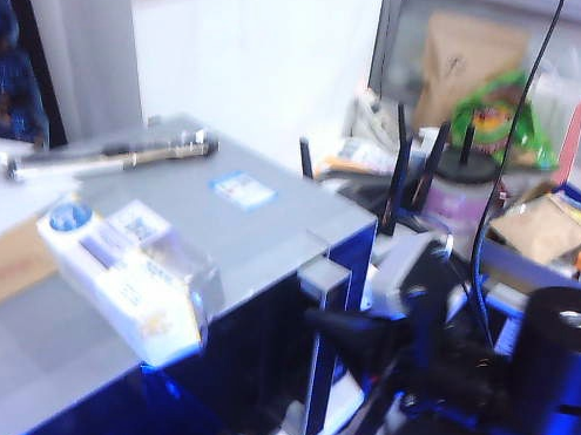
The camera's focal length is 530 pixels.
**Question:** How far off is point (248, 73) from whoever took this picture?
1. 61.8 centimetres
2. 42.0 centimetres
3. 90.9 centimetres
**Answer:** 3

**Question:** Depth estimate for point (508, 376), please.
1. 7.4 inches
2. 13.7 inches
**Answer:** 2

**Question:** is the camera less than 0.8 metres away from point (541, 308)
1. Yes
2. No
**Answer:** 1

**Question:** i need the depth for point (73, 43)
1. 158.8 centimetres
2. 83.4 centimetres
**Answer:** 2

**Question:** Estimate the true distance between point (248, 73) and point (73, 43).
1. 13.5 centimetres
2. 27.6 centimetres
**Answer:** 2

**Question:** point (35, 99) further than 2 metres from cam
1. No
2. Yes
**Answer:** 1

